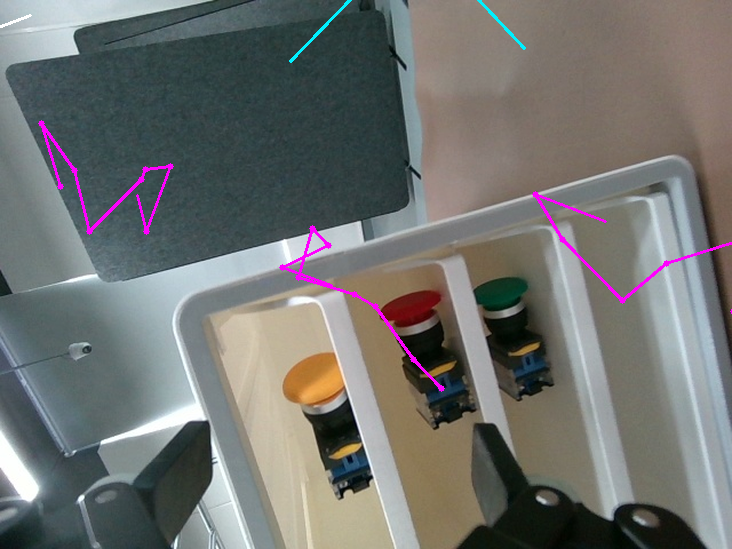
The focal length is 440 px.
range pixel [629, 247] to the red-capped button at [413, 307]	14.6cm
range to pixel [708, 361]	26.2cm
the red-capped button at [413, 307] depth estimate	26.3cm
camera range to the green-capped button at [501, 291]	29.8cm
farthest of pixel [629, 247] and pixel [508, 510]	Pixel [629, 247]
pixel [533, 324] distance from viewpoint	29.9cm
